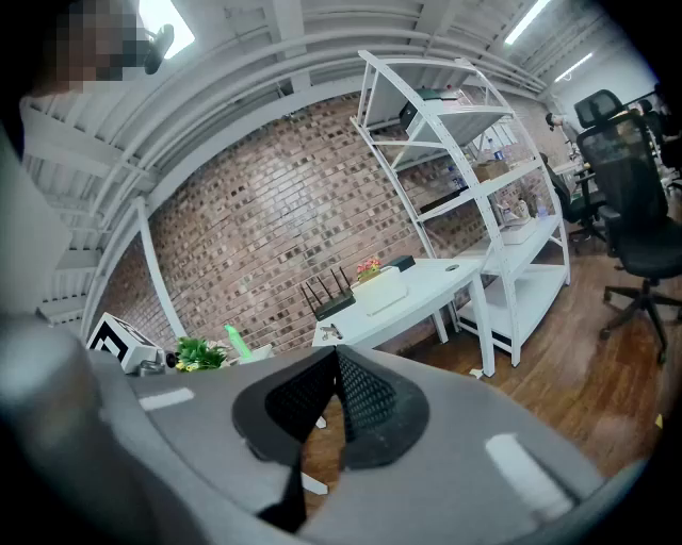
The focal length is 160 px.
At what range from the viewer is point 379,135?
3.442 ft

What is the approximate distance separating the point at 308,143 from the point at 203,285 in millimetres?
1428

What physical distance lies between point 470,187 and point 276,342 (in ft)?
4.95

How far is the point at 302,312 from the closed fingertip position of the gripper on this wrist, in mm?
1090

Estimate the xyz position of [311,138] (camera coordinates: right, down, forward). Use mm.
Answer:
(-211, -1014, 1039)

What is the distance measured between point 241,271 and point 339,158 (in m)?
1.12

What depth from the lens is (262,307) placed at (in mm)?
1124

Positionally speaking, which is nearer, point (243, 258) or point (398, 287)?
point (398, 287)

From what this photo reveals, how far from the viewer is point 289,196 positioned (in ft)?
3.52

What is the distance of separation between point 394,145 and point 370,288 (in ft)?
3.92

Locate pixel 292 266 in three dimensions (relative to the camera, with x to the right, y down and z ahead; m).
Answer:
(-0.327, -0.021, 1.109)

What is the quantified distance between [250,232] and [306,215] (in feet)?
1.42

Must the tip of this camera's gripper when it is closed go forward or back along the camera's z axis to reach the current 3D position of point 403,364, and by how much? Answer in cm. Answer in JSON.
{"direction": "back", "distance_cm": 2.9}

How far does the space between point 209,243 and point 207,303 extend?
0.51 metres

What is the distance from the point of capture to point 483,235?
1.11 m

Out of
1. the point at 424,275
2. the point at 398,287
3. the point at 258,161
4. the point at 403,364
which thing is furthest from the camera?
the point at 258,161

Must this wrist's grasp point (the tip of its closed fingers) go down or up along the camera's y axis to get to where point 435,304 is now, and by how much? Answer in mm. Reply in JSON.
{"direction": "down", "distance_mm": 84}

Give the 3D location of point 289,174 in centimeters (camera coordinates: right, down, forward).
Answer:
(-36.6, -70.5, 105.9)

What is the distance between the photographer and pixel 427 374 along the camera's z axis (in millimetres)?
64

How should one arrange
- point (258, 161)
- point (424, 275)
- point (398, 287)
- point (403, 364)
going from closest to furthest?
point (403, 364) < point (398, 287) < point (424, 275) < point (258, 161)

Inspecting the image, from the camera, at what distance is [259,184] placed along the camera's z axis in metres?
1.06

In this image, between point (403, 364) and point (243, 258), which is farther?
point (243, 258)

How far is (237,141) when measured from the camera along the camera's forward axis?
3.348ft

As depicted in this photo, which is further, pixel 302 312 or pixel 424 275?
pixel 302 312

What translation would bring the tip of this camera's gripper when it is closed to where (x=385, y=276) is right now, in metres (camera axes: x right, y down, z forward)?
(0.187, -0.027, 0.507)

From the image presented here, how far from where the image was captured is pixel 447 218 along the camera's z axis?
110.0 centimetres

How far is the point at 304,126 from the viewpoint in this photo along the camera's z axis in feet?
3.37
